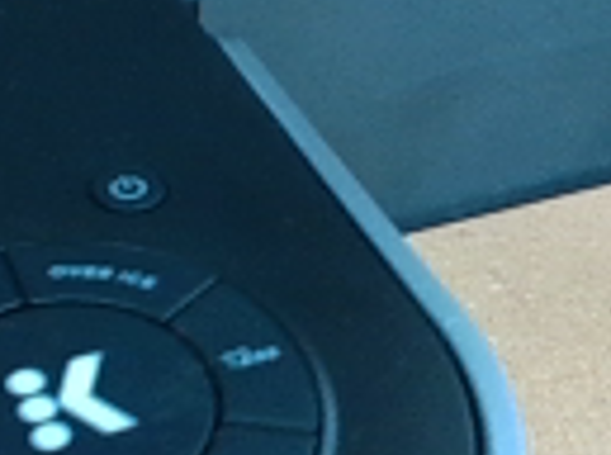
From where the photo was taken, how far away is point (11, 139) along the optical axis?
0.769 ft

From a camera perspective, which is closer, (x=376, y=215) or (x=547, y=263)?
(x=376, y=215)

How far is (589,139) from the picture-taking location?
30.38 inches

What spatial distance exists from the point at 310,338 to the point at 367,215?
31 millimetres

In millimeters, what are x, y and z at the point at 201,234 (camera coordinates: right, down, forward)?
(-16, 1, 220)

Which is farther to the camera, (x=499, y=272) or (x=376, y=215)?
(x=499, y=272)

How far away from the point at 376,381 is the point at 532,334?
1.558 feet

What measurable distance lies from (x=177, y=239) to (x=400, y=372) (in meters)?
0.041

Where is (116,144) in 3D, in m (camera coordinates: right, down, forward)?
(-0.031, -0.014, 0.236)

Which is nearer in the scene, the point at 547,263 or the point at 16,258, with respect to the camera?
the point at 16,258

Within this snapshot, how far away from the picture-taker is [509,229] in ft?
2.366

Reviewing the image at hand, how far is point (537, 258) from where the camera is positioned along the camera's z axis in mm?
707

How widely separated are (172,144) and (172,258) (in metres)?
0.030

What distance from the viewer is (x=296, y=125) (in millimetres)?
246

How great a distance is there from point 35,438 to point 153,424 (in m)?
0.016

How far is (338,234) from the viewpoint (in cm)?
22.4

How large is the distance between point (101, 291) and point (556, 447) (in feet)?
1.426

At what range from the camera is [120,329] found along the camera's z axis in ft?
0.658

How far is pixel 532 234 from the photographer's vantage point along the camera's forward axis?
721 millimetres

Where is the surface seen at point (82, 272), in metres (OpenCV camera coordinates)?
(-0.032, 0.006, 0.209)

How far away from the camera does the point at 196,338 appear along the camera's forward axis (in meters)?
0.201
